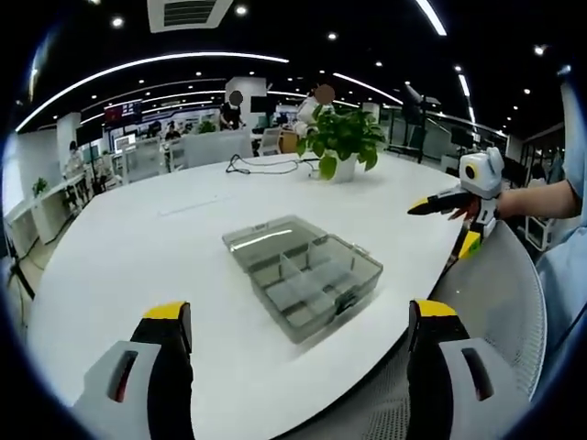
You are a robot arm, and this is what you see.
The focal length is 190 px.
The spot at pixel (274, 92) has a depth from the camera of 473.8 cm.
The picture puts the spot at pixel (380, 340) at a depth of 19.3 cm.
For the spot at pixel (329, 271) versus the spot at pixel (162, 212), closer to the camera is the spot at pixel (329, 271).
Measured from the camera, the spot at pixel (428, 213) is 30.1 cm away.
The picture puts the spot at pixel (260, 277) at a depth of 26.6 cm.
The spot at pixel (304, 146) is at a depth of 70.5 cm.
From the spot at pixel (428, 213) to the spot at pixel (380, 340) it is 24.1 cm.
